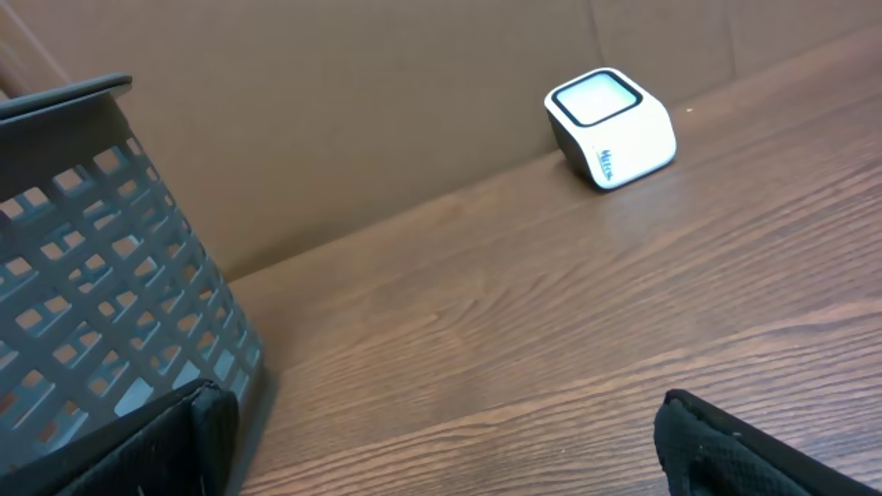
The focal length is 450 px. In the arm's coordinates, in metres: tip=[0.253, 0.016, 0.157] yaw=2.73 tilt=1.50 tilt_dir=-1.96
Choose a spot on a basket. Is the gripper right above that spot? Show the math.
Basket: pixel (124, 323)
Going straight down, the gripper lands: below the picture
Error right in the picture: about -0.210 m
Error up in the picture: about 0.139 m
Picture right, in the arm's axes = (cos(yaw), sin(yaw)) = (cos(2.73), sin(2.73)) = (-0.916, 0.400)
Picture up, in the arm's axes = (-sin(yaw), cos(yaw)) = (-0.400, -0.916)
Move = error right * picture right + error up * picture up = -0.210 * (-0.916, 0.400) + 0.139 * (-0.400, -0.916) = (0.137, -0.211) m
Goal = tip + move = (0.253, 0.016) + (0.137, -0.211) = (0.390, -0.195) m
Length of the move = sqrt(0.137^2 + (-0.211)^2) = 0.252 m
Lined up (within 0.02 m)? 0.252 >= 0.02, so no
